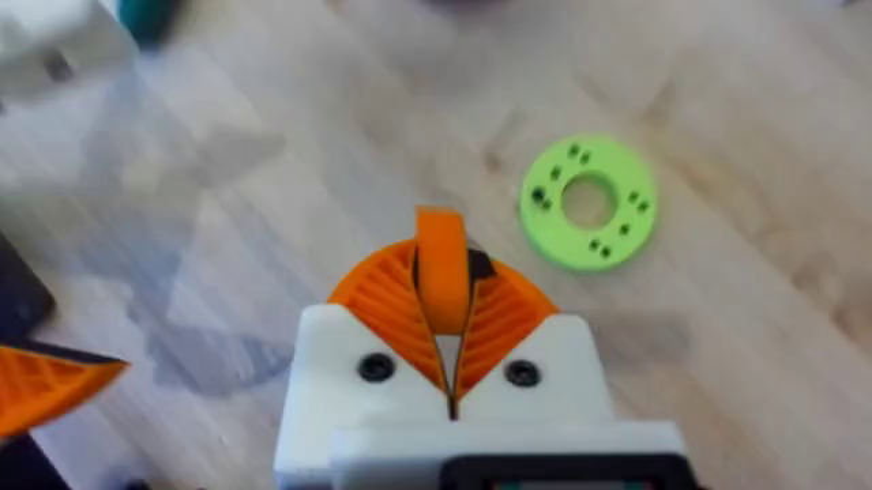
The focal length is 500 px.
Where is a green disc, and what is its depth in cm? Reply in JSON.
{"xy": [589, 157], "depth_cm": 32.8}
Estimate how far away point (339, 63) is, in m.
0.362
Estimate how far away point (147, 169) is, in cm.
36.4
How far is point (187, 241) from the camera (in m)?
0.357
